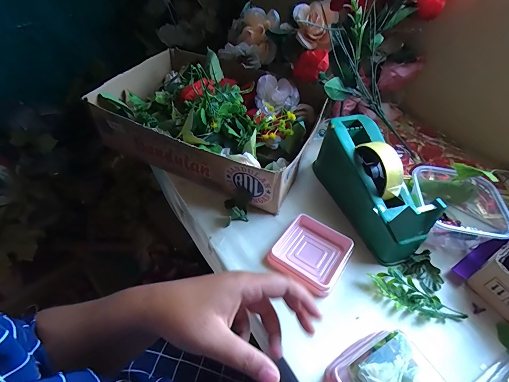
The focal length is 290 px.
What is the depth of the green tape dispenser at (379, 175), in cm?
42.4
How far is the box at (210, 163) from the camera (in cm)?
51.7
